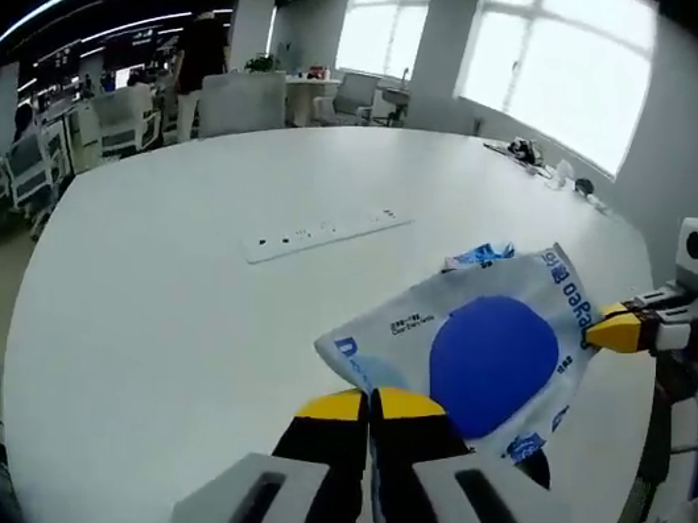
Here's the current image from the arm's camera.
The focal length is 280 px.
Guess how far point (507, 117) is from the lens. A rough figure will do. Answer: 194 centimeters
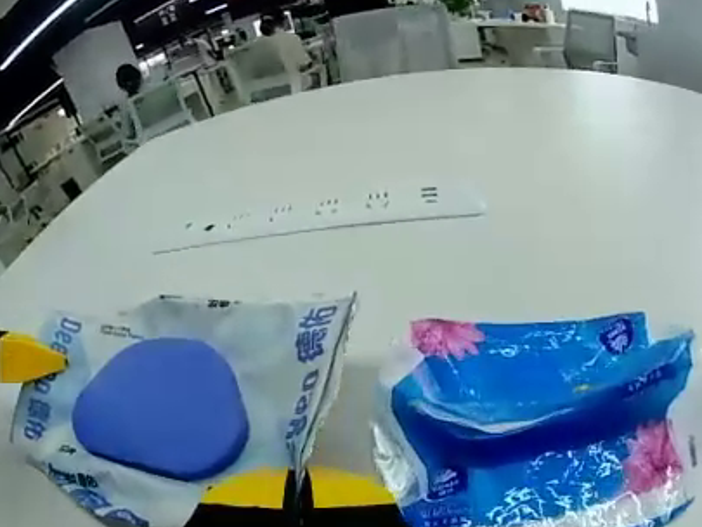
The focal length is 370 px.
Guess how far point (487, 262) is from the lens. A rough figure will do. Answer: 21 centimeters
